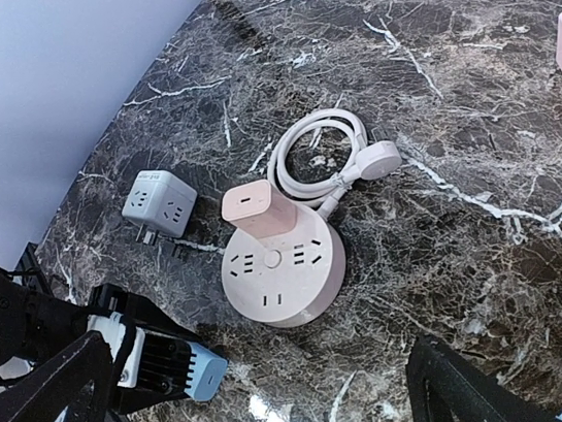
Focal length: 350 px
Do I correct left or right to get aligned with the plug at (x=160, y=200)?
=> I'd say left.
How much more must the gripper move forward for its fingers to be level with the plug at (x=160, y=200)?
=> 24.8cm along the approach axis.
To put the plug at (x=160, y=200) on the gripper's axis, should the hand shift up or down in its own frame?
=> Go down.
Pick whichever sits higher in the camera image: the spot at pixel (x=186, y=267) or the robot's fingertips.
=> In the camera image, the spot at pixel (x=186, y=267) appears higher than the robot's fingertips.
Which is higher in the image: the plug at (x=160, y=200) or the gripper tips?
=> The plug at (x=160, y=200) is higher in the image.
